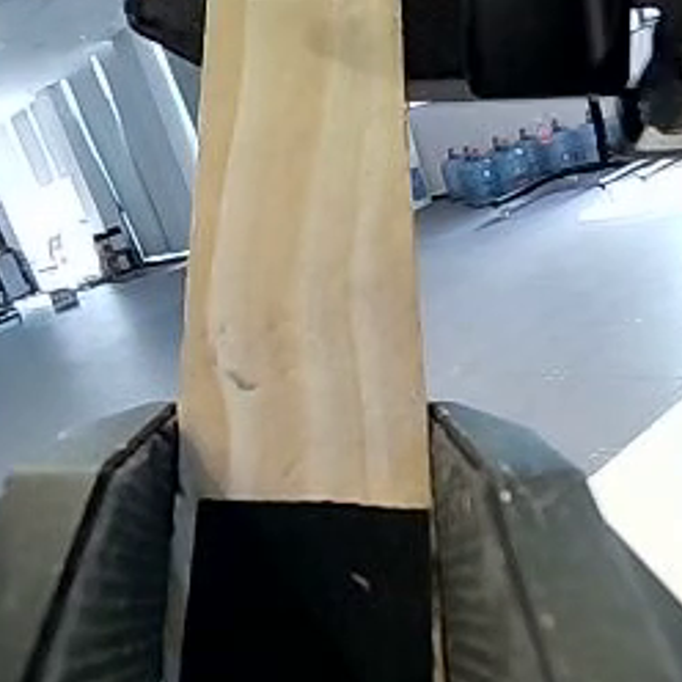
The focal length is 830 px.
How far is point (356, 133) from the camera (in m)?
0.111
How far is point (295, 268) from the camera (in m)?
0.104
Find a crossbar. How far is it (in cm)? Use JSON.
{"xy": [298, 182], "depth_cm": 10.8}
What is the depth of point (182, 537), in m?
0.094
